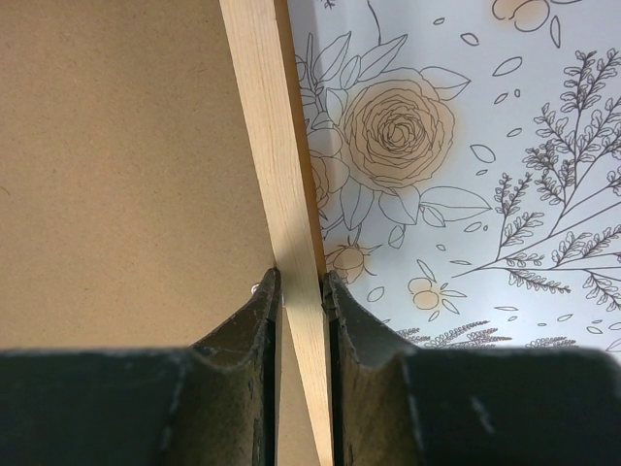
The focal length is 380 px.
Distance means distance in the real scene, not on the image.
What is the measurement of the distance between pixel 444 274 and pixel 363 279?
3.3cm

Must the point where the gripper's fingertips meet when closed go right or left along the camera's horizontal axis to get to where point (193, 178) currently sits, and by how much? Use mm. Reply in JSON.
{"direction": "left", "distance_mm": 43}

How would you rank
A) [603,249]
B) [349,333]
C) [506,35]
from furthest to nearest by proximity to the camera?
[603,249] → [506,35] → [349,333]

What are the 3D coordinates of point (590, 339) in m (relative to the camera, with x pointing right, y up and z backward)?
(0.121, -0.045, -0.161)

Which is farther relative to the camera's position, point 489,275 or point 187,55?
point 489,275

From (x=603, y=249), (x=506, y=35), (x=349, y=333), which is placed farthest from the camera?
(x=603, y=249)

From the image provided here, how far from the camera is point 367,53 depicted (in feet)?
0.399

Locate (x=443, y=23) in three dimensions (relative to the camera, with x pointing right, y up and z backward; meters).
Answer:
(0.041, 0.064, -0.115)

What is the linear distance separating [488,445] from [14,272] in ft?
0.723

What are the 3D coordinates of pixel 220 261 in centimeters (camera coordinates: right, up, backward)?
(-3.8, -1.2, -16.5)

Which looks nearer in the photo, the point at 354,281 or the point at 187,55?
the point at 187,55

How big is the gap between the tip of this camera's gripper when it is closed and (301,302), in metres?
0.009

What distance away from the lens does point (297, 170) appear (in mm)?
130

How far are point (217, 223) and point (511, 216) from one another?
11.4cm

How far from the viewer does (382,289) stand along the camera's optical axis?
163 mm

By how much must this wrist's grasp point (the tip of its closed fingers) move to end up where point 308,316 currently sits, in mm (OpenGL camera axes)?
(2, -15, -3)

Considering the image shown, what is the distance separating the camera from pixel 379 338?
0.083 meters

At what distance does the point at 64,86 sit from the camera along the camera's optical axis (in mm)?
138

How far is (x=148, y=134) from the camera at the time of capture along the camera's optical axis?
0.142 m

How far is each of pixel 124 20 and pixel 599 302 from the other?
20.6cm

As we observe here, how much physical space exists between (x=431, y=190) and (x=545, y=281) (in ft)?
0.202

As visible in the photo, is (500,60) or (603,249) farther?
(603,249)

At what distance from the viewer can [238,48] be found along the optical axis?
0.379ft

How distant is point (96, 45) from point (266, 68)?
63mm

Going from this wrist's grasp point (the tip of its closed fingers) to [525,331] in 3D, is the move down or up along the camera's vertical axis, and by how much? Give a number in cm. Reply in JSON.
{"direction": "down", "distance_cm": 2.5}

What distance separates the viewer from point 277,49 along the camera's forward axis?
0.115 metres

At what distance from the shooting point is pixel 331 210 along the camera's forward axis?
5.86 inches
